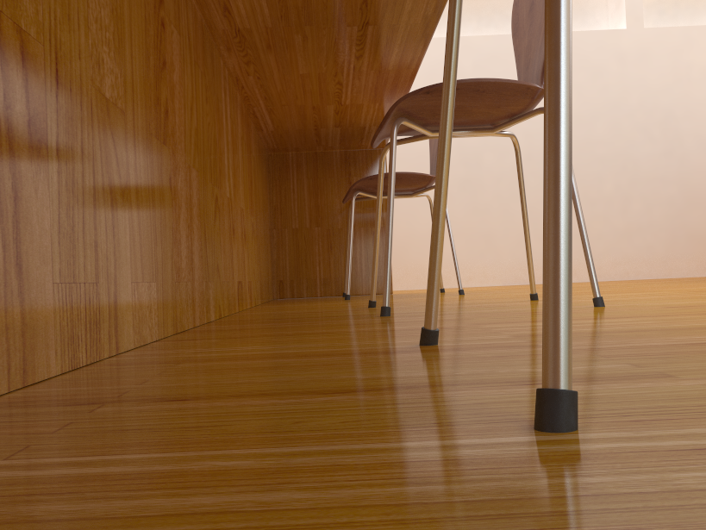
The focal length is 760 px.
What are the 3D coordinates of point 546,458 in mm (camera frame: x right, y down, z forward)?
(67, 67, 269)

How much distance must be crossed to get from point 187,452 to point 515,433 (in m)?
0.13

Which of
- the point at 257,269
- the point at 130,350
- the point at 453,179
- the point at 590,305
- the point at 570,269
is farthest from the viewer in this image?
the point at 453,179

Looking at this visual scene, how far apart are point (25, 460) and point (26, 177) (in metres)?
0.30

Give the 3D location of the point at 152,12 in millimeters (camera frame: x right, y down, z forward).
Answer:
(-261, -328, 985)

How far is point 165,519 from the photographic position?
213mm

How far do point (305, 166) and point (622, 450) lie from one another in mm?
2674

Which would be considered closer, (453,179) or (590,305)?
(590,305)

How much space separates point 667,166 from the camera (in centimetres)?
372

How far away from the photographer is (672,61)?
373 cm

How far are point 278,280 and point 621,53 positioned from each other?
2076mm

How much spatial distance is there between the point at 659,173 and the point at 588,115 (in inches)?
17.4

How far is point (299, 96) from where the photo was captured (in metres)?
2.04

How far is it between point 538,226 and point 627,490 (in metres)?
3.57

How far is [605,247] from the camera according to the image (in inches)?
146

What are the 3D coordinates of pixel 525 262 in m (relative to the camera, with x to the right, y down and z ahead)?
(0.82, -0.01, 3.69)

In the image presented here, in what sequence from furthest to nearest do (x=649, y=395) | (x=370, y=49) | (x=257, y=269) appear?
(x=257, y=269)
(x=370, y=49)
(x=649, y=395)

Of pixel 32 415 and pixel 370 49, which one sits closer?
pixel 32 415

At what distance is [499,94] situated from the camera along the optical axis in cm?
133

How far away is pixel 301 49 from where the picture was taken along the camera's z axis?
5.32ft

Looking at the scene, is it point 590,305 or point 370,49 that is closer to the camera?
point 590,305

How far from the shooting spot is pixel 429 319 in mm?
714

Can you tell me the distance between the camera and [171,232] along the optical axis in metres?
1.05
